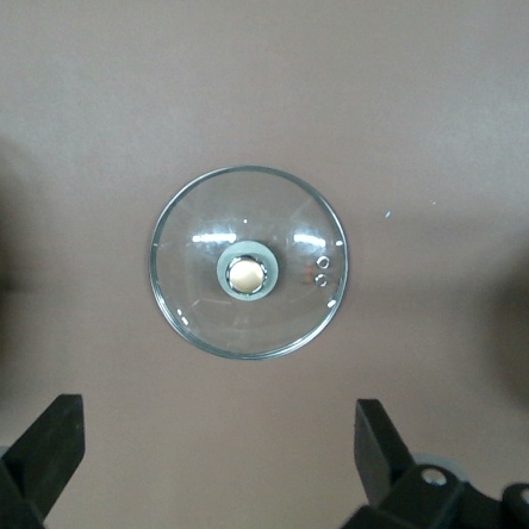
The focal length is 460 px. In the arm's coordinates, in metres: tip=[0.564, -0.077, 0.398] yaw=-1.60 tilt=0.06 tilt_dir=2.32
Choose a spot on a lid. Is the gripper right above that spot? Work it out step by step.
Lid: pixel (249, 256)
Going straight down, the gripper lands at: (252, 267)
Error right in the picture ≈ -0.003 m
Error up in the picture ≈ 0.010 m
Picture right, in the arm's axes = (cos(yaw), sin(yaw)) = (cos(-1.60), sin(-1.60)) = (-0.029, -1.000)
Picture up, in the arm's axes = (-sin(yaw), cos(yaw)) = (1.000, -0.029)
Move = error right × picture right + error up × picture up = -0.003 × (-0.029, -1.000) + 0.010 × (1.000, -0.029) = (0.010, 0.003) m
New position = tip + move = (0.564, -0.077) + (0.010, 0.003) = (0.574, -0.074) m
Distance to move = √(0.010² + 0.003²) = 0.010 m
Lined up (within 0.02 m)? 0.010 < 0.02, so yes
